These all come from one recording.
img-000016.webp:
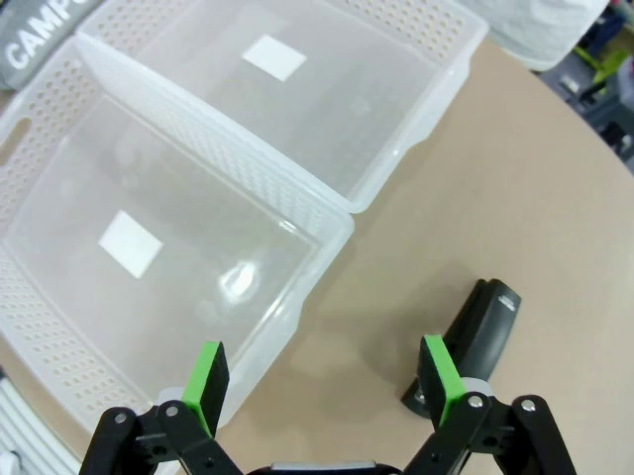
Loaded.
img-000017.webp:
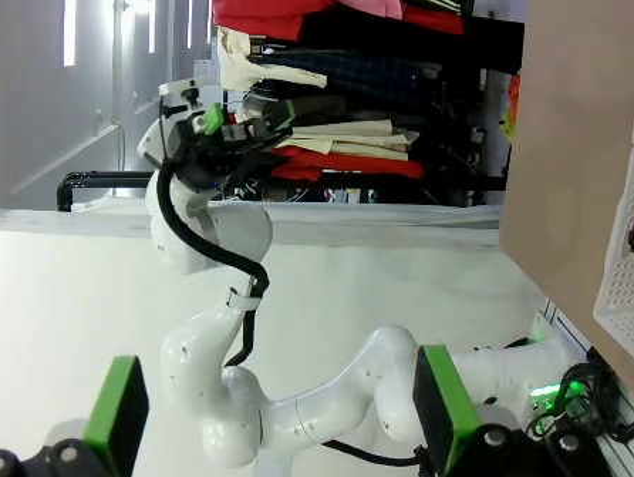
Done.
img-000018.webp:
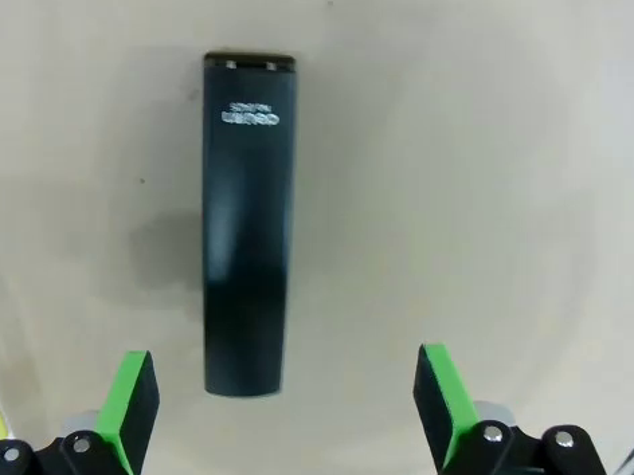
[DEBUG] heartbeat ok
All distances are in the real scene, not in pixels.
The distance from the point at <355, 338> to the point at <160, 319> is 91 mm.
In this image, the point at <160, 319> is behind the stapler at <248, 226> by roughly 63 mm.
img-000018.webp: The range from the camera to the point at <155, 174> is 179 mm.
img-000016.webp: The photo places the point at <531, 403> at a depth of 86 mm.
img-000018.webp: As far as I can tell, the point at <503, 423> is 100 mm from the camera.
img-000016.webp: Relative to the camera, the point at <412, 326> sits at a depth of 269 mm.
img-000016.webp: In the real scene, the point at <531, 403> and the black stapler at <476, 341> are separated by 149 mm, point to point.
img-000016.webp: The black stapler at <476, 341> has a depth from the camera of 226 mm.
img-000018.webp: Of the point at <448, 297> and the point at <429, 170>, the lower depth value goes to the point at <429, 170>.
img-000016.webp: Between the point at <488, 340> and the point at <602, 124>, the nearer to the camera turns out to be the point at <488, 340>.
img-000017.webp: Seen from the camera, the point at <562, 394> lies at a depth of 861 mm.
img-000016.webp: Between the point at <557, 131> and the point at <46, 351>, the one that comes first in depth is the point at <46, 351>.
